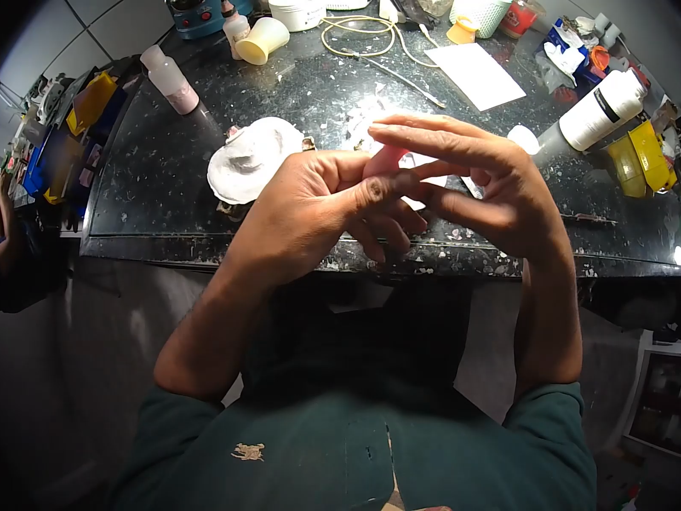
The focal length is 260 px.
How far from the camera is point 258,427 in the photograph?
186 mm

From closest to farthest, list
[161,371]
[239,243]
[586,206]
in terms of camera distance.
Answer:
[239,243]
[161,371]
[586,206]

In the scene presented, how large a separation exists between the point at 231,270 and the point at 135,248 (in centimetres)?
23.0

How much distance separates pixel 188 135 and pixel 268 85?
0.413 ft

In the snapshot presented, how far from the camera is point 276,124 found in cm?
25.0

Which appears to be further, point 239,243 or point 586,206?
point 586,206

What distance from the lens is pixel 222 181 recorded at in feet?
0.79

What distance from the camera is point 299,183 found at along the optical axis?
0.509 feet

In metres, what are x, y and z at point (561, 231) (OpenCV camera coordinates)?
(0.163, -0.019, 0.142)

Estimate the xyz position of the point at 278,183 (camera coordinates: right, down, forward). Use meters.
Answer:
(-0.040, -0.046, 0.159)

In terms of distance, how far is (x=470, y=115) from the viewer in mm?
281

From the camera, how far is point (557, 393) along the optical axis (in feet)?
0.61

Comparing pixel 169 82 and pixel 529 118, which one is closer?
pixel 169 82

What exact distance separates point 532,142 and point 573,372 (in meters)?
0.30

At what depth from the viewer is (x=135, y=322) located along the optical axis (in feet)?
3.20

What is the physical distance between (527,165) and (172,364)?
35.0cm

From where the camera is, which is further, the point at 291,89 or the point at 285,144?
the point at 291,89

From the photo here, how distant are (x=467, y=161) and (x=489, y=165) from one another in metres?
0.01

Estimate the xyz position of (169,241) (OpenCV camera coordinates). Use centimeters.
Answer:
(-21.0, -1.7, 27.0)

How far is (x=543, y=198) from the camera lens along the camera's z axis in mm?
130

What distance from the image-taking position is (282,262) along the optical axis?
15.9 centimetres

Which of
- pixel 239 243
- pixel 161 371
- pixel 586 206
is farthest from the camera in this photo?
pixel 586 206

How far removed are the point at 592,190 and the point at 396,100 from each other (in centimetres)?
34.3
